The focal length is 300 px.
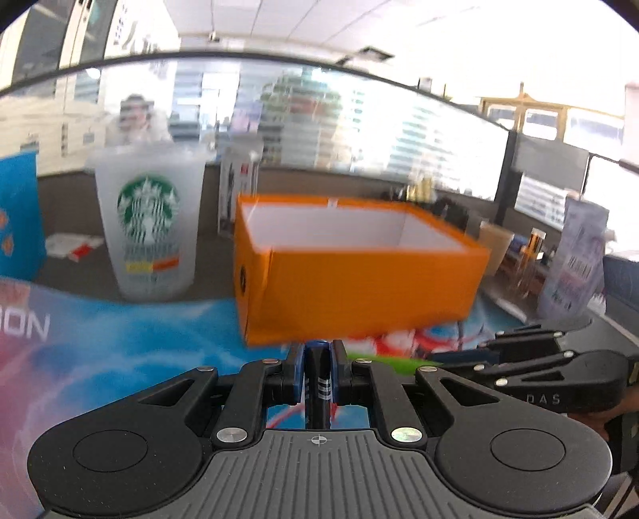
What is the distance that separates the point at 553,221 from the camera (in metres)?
0.572

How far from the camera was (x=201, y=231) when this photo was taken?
53.4cm

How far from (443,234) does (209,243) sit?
38.4 centimetres

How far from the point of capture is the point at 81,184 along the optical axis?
1.365 ft

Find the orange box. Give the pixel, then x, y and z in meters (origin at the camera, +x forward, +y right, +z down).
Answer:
[360,296], at (0.281, 0.037, 0.019)

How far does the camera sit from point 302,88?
0.476 metres

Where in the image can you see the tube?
(391, 361)

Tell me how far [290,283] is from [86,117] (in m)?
0.529

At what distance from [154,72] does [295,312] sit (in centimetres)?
49.5

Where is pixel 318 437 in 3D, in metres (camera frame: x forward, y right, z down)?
(0.060, -0.001, 0.036)

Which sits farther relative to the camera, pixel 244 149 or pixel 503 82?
pixel 503 82

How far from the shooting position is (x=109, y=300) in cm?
30.1

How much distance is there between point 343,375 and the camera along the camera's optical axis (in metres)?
0.097

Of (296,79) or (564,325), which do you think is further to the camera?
(296,79)

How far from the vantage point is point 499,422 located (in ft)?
0.188

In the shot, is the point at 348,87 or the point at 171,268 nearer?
the point at 171,268

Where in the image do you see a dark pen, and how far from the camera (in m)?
(320, 383), 0.116 m

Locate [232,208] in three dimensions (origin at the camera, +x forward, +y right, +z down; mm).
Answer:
(497, -154, -118)

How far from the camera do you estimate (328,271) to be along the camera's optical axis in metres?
0.258

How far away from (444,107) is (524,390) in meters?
0.645
